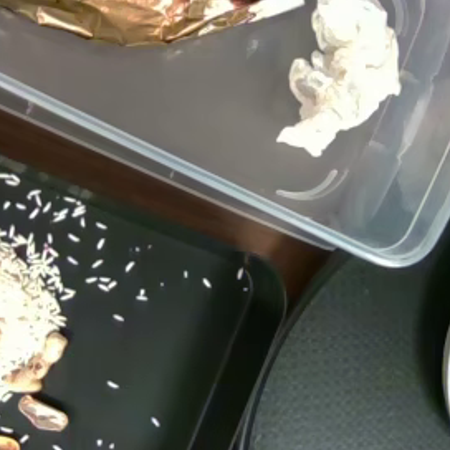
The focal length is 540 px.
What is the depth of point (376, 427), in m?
0.331
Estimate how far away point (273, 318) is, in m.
0.308
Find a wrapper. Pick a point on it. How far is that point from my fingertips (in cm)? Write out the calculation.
Where the fingertips would meet: at (229, 396), depth ≈ 9.5 cm
Wrapper: at (119, 4), depth ≈ 27.8 cm
Forward = object depth - fingertip depth = 27.8 - 9.5 = 18.3 cm
Right of the fingertips ≈ -5.8 cm
Down from the fingertips ≈ -13.9 cm
Total distance = √(forward² + right² + down²) = √(18.3² + (-5.8)² + (-13.9)²) = 23.7 cm
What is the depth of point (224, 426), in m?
0.310
